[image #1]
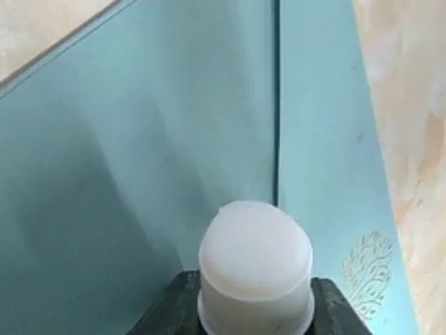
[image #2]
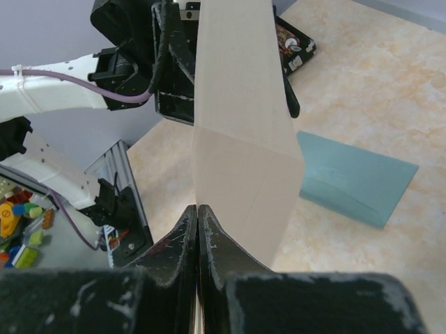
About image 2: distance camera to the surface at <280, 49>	71.6 cm
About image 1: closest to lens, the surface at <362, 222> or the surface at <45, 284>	The surface at <45, 284>
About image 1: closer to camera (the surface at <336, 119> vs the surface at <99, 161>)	The surface at <99, 161>
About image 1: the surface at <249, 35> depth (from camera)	14.5 cm
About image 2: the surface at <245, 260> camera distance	8.2 cm
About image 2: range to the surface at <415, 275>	41.5 cm
